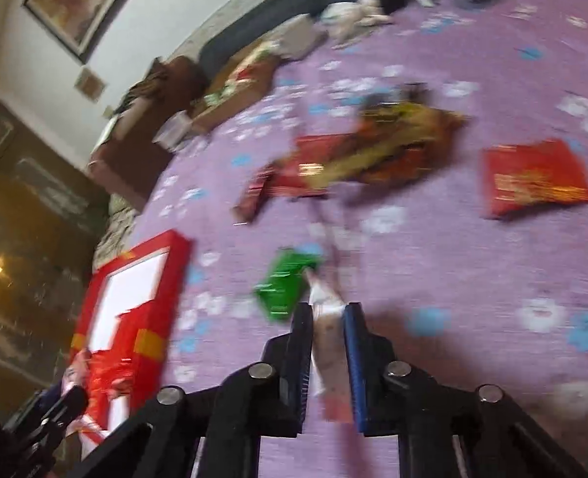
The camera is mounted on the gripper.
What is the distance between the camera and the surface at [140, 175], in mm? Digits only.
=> 1351
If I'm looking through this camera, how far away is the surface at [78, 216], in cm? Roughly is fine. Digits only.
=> 272
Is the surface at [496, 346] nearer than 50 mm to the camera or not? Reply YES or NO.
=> NO
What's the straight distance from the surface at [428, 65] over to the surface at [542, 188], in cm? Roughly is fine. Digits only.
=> 20
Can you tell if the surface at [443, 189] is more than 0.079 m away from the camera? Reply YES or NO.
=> YES
